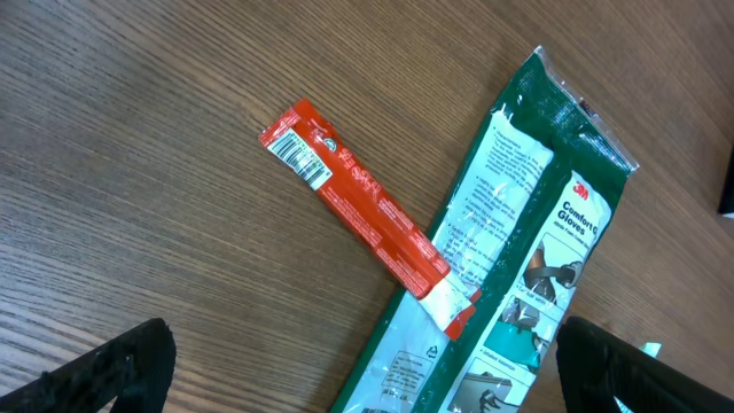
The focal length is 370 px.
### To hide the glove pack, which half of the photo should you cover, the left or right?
Right

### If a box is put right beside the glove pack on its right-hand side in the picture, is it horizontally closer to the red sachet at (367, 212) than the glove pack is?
No

